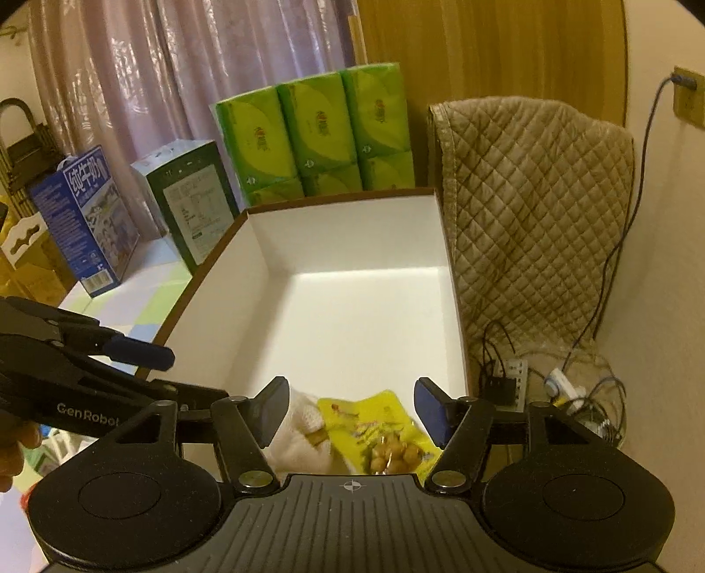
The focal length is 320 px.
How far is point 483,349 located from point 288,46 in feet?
4.237

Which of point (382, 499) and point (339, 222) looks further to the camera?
point (339, 222)

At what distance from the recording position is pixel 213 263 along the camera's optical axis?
1.125 feet

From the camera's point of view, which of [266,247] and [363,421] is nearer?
[363,421]

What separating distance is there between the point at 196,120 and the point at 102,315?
1111mm

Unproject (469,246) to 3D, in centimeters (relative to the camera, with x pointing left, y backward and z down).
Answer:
(-21.0, -55.5, -10.5)

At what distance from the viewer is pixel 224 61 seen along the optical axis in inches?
40.87

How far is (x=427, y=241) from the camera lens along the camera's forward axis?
1.352 feet

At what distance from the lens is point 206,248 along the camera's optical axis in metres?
0.526

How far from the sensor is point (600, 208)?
0.477 meters

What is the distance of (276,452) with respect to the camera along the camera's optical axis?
23.8cm

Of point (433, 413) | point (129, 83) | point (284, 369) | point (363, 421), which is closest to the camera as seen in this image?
point (433, 413)

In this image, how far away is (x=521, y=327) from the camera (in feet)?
2.245

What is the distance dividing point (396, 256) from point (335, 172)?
0.144 meters

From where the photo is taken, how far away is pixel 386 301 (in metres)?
0.410

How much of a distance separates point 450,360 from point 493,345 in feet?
1.379

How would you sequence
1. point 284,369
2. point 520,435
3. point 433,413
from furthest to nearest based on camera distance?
point 284,369 → point 433,413 → point 520,435

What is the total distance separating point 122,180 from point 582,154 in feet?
6.433

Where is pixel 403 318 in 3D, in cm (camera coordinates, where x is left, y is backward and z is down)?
(-6.1, -38.3, 1.5)

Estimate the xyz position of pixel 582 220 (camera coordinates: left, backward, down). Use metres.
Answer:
(-0.440, -0.502, -0.163)

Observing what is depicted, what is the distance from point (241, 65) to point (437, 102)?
108.9 centimetres

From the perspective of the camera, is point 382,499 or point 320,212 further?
point 320,212

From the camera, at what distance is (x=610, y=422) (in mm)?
476
